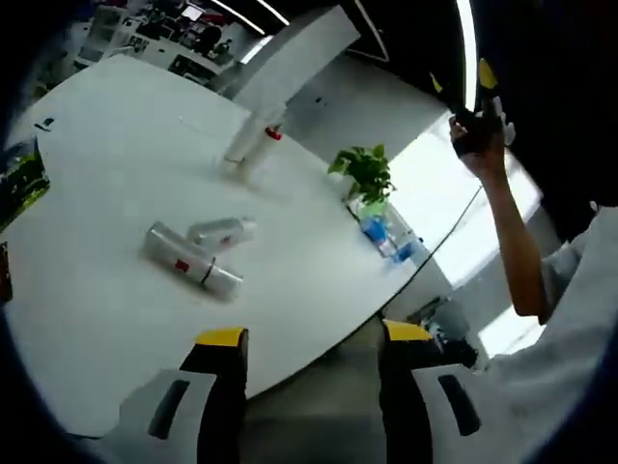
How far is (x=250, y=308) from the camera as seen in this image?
235mm

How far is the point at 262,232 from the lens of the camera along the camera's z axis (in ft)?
1.192

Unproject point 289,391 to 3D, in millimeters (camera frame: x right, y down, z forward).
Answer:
(-29, 193, 194)

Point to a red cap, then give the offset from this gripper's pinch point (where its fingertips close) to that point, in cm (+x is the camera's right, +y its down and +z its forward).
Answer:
(275, 133), offset (-7.4, -25.3, 26.0)

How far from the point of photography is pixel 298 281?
34.7 centimetres

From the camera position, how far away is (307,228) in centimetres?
52.3

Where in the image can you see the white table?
[106,319]

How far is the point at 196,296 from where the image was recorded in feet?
0.622

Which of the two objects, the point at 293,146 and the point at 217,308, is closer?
the point at 217,308

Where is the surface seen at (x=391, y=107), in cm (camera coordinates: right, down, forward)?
(111.5, -175.8, 236.1)

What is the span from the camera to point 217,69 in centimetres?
167.1

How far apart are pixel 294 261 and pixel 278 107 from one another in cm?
30.0

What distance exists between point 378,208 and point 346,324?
3.145 feet

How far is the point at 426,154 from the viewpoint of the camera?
213.5cm

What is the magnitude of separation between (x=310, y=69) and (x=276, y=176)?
2687 mm

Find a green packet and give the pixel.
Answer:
(19, 184)

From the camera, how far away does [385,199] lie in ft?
3.801

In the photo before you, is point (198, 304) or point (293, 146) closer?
point (198, 304)

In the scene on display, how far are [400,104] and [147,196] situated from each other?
10.169 feet

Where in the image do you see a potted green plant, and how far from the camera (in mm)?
(365, 174), 1025 mm

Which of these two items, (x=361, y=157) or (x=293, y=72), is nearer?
(x=361, y=157)
